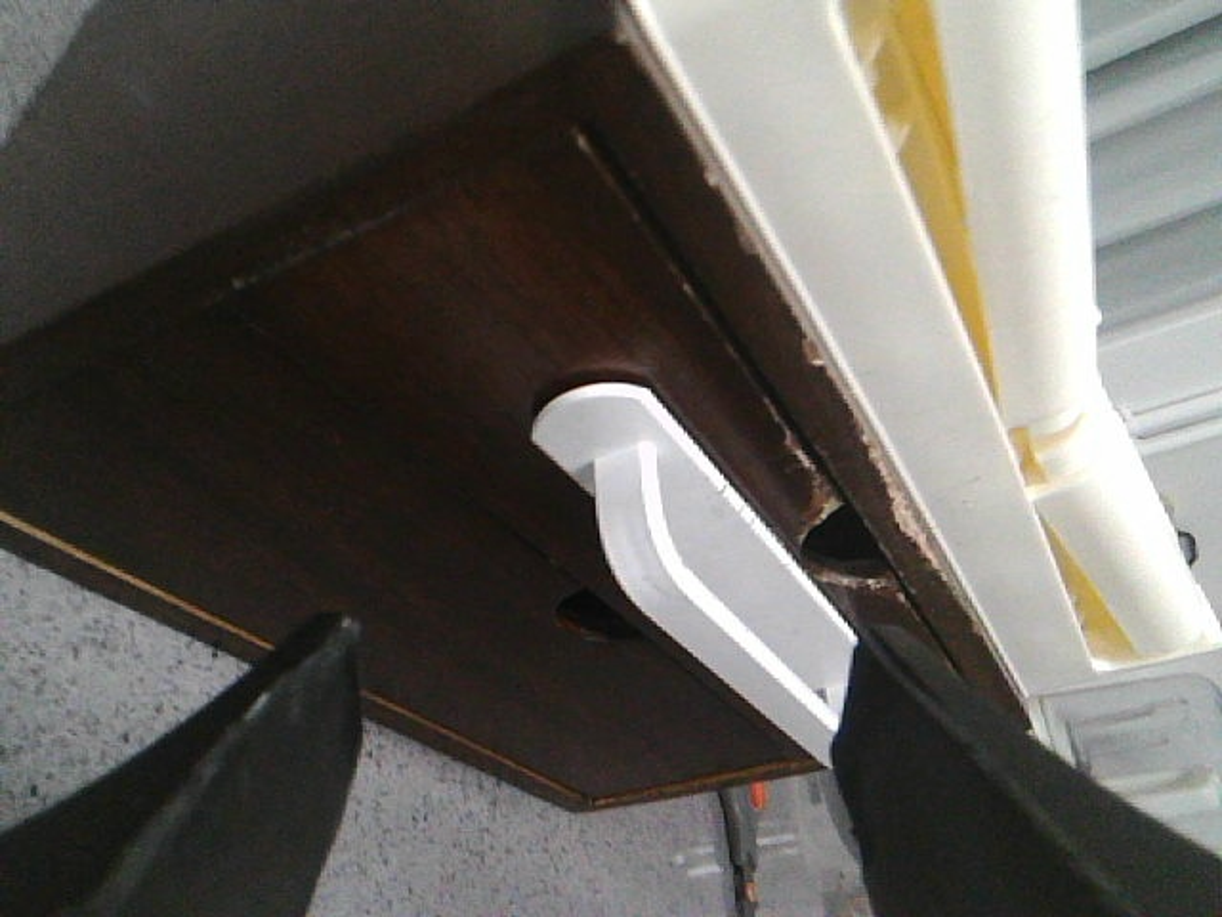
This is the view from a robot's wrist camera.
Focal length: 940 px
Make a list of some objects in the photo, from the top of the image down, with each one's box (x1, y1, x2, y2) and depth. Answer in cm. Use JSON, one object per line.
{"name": "white plastic pipe", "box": [936, 0, 1100, 430], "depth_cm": 15.9}
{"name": "dark brown wooden board", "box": [0, 44, 1001, 808], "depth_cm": 19.9}
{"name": "white plastic bracket", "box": [533, 382, 855, 762], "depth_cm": 23.4}
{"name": "white plastic pipe", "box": [1031, 403, 1222, 655], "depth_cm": 25.7}

